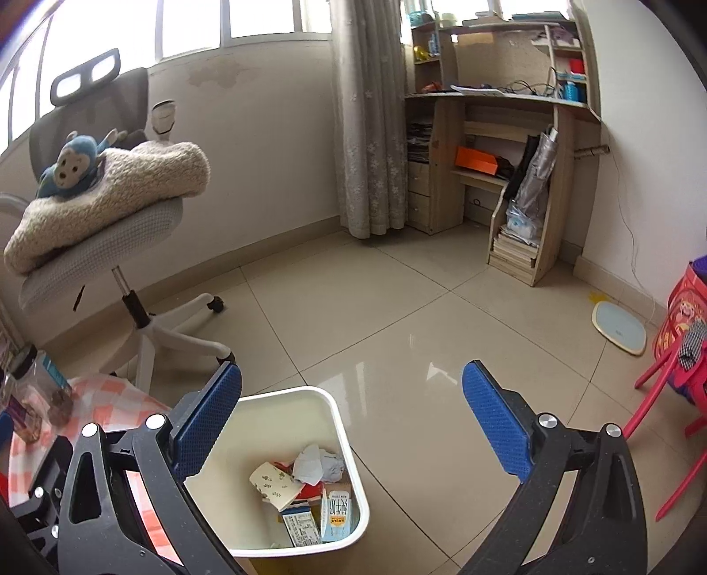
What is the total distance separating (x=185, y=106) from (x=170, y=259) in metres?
0.700

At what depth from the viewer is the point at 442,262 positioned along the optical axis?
1.113m

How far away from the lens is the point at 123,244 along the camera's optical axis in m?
0.369

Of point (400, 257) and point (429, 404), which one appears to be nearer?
point (429, 404)

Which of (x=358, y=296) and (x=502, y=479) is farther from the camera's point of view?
(x=358, y=296)

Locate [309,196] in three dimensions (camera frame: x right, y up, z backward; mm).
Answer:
(-225, 467, -1307)

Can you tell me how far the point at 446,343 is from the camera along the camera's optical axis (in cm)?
74.8

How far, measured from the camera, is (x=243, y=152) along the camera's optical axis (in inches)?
40.87

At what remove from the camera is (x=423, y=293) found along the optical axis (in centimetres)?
95.5

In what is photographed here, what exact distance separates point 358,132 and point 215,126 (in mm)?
623

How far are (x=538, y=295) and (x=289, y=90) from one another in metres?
1.385

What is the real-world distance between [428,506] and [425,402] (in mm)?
259

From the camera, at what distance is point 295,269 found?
1.173 metres

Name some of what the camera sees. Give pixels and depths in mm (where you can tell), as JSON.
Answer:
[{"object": "red chair", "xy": [696, 380]}, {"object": "wooden desk", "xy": [508, 133], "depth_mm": 948}, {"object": "scale", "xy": [619, 327]}]

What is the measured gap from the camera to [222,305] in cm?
96.5

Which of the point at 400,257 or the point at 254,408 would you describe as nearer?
the point at 254,408

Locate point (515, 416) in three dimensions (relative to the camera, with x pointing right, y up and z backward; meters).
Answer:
(0.051, -0.040, -0.068)

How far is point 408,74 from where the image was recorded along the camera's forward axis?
3.934 ft
